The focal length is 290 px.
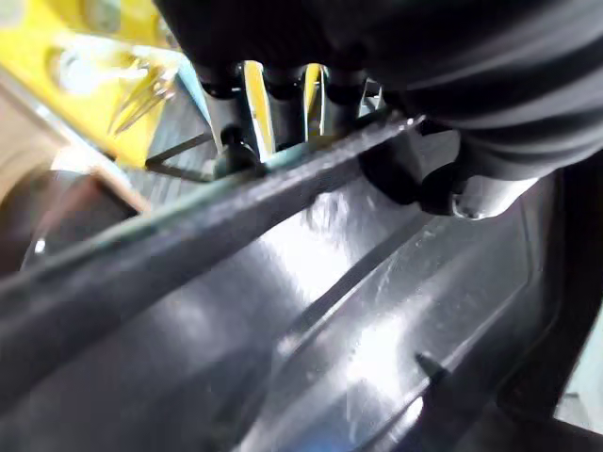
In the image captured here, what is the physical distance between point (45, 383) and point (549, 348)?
293 mm

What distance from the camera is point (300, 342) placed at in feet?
0.369

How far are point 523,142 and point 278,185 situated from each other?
5.3cm

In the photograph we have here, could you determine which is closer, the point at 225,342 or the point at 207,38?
the point at 207,38

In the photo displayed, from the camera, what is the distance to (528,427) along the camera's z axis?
246mm

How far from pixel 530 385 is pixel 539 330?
0.041 metres

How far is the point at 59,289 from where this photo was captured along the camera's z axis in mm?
57

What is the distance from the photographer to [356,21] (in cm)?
4.7

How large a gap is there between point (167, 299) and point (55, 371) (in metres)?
0.025

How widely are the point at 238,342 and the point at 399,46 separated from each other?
85 millimetres

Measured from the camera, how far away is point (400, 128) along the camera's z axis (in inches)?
3.79

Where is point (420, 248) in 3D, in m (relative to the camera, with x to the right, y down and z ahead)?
(0.048, 0.002, 0.124)

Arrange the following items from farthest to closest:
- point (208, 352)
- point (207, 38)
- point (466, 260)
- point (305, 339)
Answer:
point (466, 260), point (305, 339), point (208, 352), point (207, 38)

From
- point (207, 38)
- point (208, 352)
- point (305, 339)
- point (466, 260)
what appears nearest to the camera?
point (207, 38)

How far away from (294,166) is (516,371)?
0.762 ft

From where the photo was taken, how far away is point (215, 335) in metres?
0.083

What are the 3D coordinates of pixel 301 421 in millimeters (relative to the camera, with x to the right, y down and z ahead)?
(-3, 86, 142)

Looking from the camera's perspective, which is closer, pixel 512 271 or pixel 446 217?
pixel 446 217

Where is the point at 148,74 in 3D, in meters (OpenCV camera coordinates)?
(-0.434, -0.460, 0.801)

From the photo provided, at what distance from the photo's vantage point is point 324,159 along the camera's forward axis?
8.1cm

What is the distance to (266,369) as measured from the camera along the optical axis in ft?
0.352

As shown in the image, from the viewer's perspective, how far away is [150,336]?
70mm

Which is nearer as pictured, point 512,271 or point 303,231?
point 303,231
